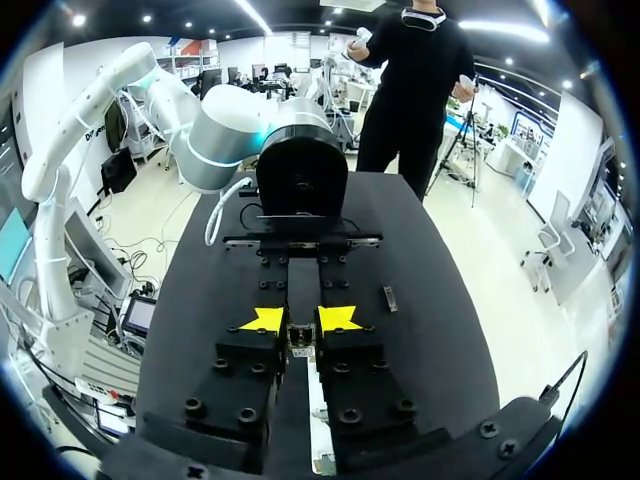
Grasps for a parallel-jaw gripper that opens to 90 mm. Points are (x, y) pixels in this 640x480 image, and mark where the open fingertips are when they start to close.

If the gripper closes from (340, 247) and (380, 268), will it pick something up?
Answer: Yes

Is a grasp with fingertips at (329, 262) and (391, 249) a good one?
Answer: Yes

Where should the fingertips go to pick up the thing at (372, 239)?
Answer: [[325, 258], [395, 252]]

